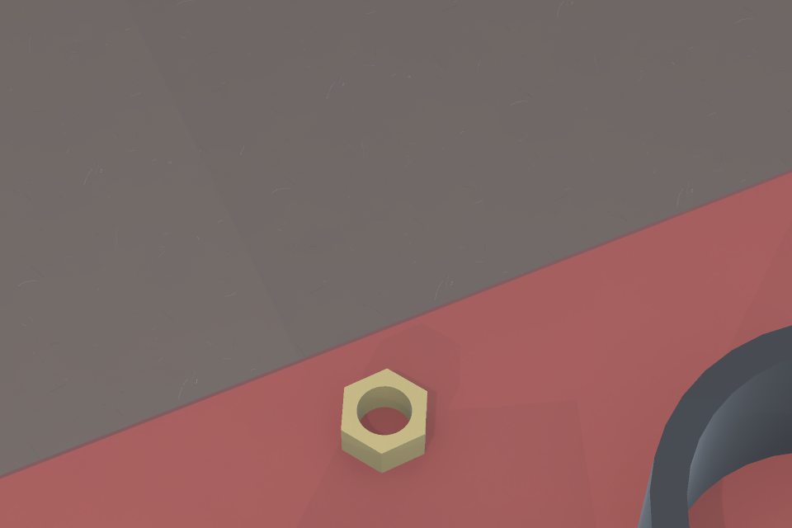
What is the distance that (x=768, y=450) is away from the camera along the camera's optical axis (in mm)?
467

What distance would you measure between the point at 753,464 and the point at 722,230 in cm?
6.5

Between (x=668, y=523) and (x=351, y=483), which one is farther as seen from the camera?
(x=351, y=483)

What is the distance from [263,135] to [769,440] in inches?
45.95

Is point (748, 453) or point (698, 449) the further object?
point (748, 453)

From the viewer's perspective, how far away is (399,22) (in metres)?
1.666

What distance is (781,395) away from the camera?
443 mm

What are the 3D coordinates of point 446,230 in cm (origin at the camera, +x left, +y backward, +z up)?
(-3.9, -155.6, 2.6)

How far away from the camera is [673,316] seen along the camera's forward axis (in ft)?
1.609

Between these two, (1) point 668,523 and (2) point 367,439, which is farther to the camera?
(2) point 367,439

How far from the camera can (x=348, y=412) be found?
0.465 meters

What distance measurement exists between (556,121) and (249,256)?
0.889 ft

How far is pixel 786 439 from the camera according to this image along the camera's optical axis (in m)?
0.464

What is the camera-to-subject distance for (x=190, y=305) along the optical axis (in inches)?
59.86

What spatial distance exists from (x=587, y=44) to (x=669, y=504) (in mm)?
1268

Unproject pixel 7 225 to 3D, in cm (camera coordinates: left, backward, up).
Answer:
(29.9, -155.9, 3.0)

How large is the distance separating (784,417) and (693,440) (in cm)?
4.4

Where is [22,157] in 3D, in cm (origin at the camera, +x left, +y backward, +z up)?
(29.4, -159.3, 8.4)

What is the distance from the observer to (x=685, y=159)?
1.592 meters

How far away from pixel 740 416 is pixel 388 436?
0.080 meters

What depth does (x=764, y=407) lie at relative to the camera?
44.5cm
